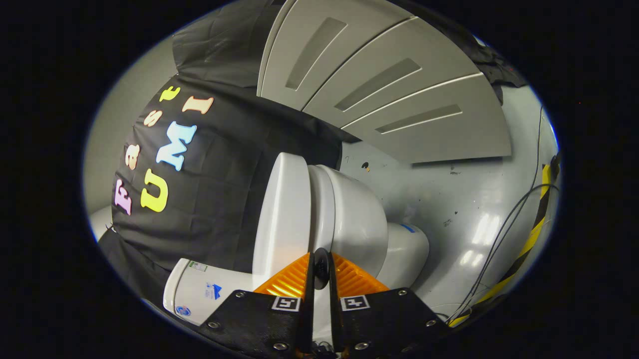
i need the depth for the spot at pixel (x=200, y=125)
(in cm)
It's 77.0 centimeters away.
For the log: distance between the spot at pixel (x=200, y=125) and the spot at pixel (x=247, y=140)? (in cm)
Best guess: 38.8 centimeters.
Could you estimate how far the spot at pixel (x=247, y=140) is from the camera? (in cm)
90.1 centimeters or so.
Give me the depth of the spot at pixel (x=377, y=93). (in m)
The camera is 0.204 meters from the spot at pixel (x=377, y=93).
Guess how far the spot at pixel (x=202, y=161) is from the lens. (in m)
Its depth is about 0.781 meters.
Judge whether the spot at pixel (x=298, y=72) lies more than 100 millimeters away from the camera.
Yes
